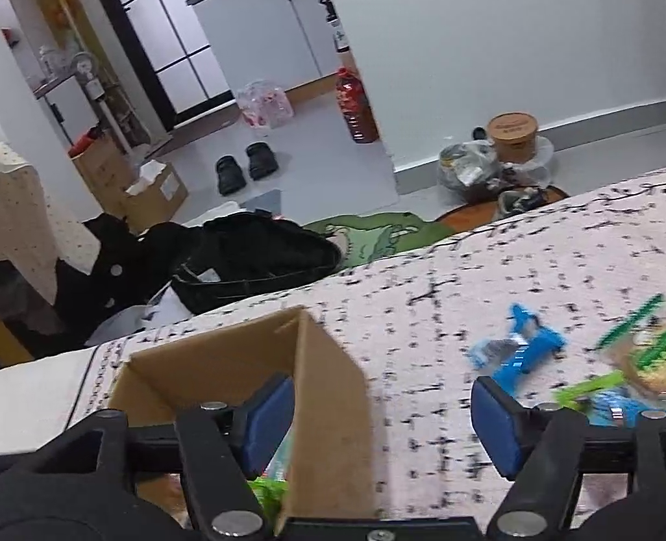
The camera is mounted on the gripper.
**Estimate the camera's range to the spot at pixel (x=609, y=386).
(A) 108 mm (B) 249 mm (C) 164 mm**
B

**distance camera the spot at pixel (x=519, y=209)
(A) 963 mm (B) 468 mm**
A

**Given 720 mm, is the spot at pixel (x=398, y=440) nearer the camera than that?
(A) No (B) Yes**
B

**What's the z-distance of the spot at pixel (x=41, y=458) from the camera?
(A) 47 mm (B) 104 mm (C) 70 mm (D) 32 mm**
C

